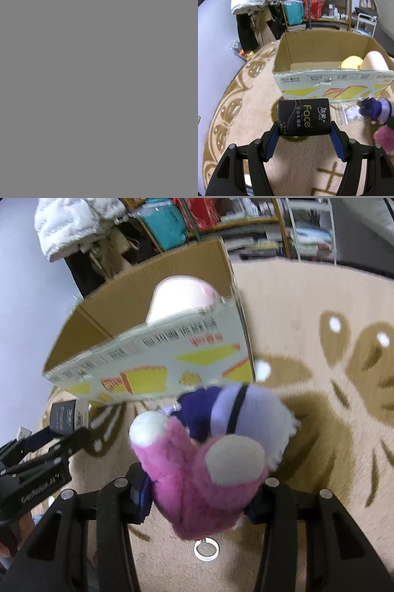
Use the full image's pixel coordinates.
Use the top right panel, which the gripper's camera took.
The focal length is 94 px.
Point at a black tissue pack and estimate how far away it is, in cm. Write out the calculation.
Location: (304, 117)
Opposite edges: (277, 119), (330, 116)
Size in the image = √((330 − 277)² + (119 − 116)²) = 53 px
Actual size ≈ 6.3 cm
Depth = focal length × actual size ÷ size in the image = 94 × 6.3 ÷ 53 = 11.2 cm
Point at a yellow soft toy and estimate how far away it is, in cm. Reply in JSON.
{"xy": [351, 62], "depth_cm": 20.0}
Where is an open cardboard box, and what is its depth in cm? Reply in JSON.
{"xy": [336, 84], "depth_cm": 14.2}
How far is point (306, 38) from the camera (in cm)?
19.9
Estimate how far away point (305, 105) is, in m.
0.110
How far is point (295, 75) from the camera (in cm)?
11.8
